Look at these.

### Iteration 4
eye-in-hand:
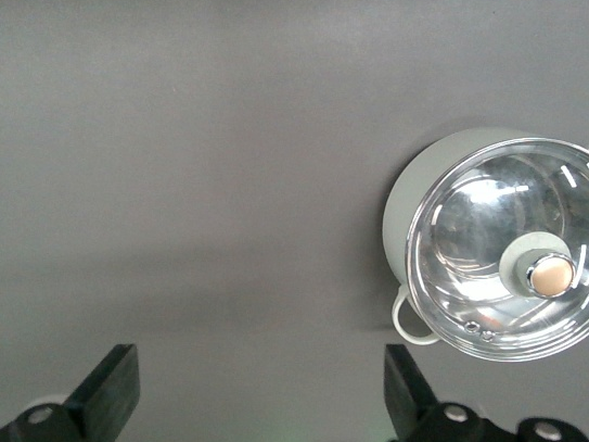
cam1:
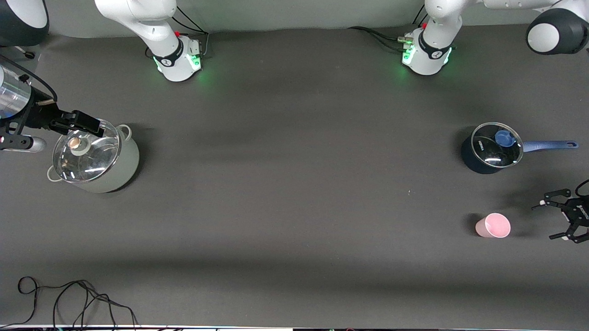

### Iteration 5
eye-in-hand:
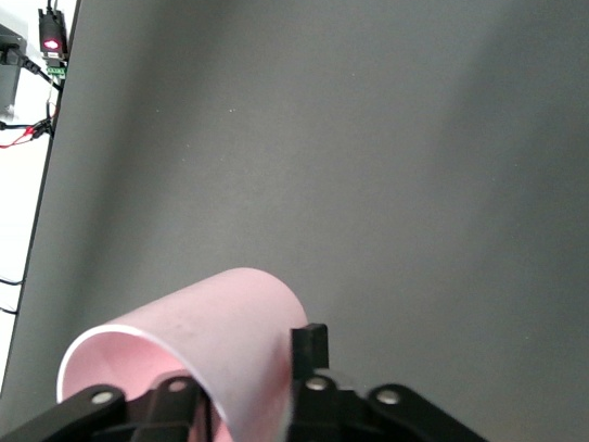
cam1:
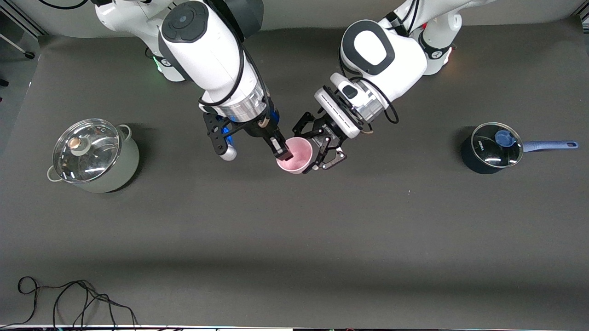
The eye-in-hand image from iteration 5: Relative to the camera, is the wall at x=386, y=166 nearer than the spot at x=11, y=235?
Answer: Yes.
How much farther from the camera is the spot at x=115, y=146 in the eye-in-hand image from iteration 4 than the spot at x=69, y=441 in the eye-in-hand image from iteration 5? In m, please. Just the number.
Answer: 0.443
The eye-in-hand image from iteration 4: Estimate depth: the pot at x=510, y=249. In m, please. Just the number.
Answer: 0.411
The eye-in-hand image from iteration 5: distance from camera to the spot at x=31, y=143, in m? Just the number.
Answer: 0.625
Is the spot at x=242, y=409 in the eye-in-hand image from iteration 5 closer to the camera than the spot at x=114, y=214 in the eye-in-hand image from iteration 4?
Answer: Yes.
